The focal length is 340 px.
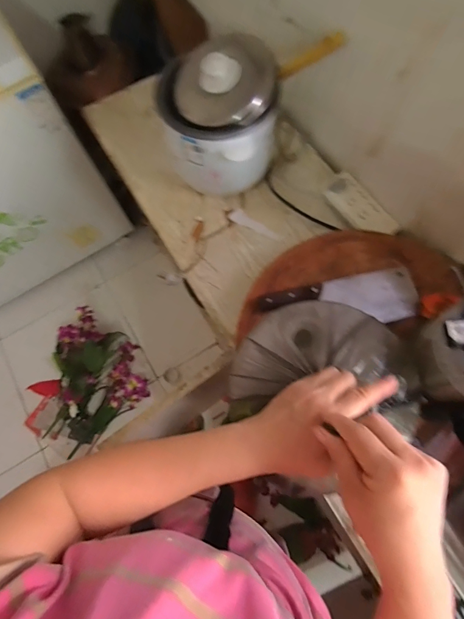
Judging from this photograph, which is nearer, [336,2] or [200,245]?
[200,245]

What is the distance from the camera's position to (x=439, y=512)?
262 millimetres

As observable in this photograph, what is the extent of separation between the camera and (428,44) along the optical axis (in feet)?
1.667

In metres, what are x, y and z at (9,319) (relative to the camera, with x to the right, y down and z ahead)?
(-0.906, 0.041, 1.399)

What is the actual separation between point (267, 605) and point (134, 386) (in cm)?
102.6

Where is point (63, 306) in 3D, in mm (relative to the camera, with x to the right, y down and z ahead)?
(-718, -14, 1465)

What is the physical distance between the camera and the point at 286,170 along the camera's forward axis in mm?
812

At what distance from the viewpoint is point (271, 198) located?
0.789 metres

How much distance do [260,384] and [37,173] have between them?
3.292ft

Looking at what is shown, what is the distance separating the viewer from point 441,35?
489 mm

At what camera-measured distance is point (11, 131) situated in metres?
0.908

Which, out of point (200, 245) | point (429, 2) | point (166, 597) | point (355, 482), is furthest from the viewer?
point (200, 245)

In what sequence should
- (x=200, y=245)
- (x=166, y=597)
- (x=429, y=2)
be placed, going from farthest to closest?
1. (x=200, y=245)
2. (x=429, y=2)
3. (x=166, y=597)

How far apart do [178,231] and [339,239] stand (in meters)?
0.356

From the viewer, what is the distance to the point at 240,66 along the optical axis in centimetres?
62.7

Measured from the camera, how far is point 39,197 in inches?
44.06

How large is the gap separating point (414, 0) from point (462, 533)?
31.50 inches

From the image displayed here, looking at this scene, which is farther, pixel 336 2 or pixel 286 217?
pixel 336 2

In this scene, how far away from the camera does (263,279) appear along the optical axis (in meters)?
0.650

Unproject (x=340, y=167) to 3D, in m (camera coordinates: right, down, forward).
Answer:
(0.257, -0.334, 0.812)

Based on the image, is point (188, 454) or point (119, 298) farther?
point (119, 298)

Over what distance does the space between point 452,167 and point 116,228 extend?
3.917 feet

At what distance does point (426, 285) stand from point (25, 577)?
672 millimetres
